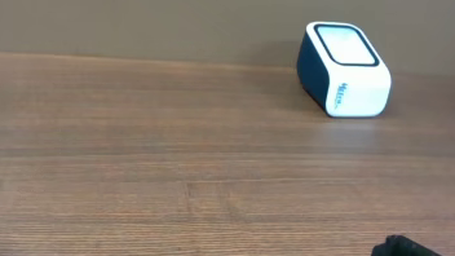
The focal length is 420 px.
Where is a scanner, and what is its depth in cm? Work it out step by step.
Position in the image: (345, 70)
Edge pixels: (296, 69), (388, 69)
Size in the image = 388 - 296 = 92 px
Physical size ≈ 11.8 cm
Distance = focal length · physical size / size in the image = 420 · 11.8 / 92 = 53.9 cm
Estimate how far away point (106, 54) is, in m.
0.615
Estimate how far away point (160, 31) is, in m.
0.607
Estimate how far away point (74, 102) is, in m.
0.493
